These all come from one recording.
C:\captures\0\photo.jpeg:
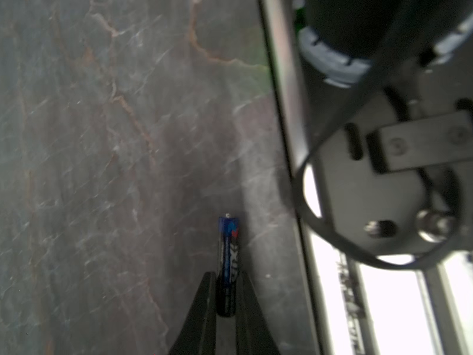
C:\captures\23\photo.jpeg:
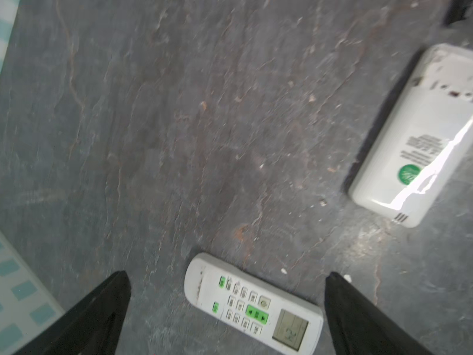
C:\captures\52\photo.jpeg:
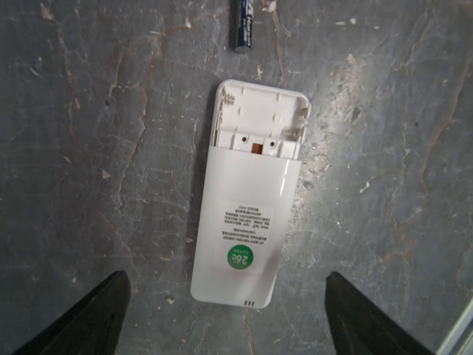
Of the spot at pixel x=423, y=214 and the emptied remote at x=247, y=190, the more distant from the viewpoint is the spot at pixel x=423, y=214.
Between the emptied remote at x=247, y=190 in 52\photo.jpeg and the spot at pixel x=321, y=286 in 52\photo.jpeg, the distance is 9.6 cm.
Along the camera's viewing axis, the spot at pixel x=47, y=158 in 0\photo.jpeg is 14.0 cm out.
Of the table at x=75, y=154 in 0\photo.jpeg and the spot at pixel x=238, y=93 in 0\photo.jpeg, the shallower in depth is the spot at pixel x=238, y=93 in 0\photo.jpeg.
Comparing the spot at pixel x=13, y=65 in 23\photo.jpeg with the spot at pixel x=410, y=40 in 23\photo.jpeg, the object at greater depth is the spot at pixel x=13, y=65 in 23\photo.jpeg.
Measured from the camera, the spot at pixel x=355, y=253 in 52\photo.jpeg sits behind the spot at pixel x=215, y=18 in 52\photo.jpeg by 3.8 cm.
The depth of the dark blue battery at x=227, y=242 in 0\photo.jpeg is 10.2 cm.
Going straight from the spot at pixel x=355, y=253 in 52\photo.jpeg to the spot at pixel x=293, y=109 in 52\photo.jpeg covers 10.5 cm.
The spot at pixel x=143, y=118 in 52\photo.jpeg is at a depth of 11.7 cm.
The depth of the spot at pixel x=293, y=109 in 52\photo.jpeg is 11.8 cm.
